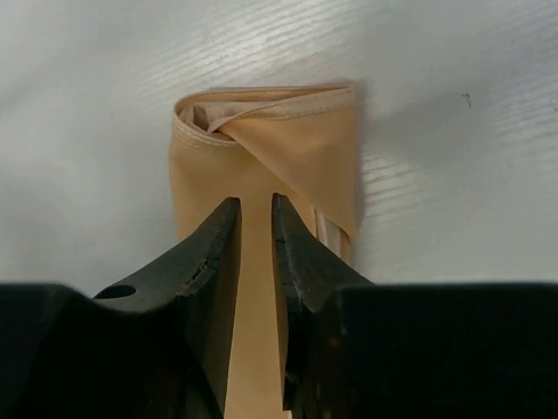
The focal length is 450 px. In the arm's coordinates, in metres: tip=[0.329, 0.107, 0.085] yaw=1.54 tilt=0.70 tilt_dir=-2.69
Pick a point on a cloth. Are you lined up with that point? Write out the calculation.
Cloth: pixel (244, 144)
Spot straight below the gripper: (291, 174)
Offset right in the picture ≈ -0.019 m
Offset up in the picture ≈ 0.010 m
Picture right, in the arm's axes = (cos(yaw), sin(yaw)) = (cos(1.54), sin(1.54)) = (0.031, 1.000)
Picture up, in the arm's axes = (-sin(yaw), cos(yaw)) = (-1.000, 0.031)
Move = offset right * picture right + offset up * picture up = -0.019 * (0.031, 1.000) + 0.010 * (-1.000, 0.031) = (-0.011, -0.019) m
Target = tip + move = (0.329, 0.107) + (-0.011, -0.019) = (0.318, 0.088) m
Length of the move = sqrt((-0.011)^2 + (-0.019)^2) = 0.022 m
Lined up (within 0.02 m)? 0.022 >= 0.02, so no
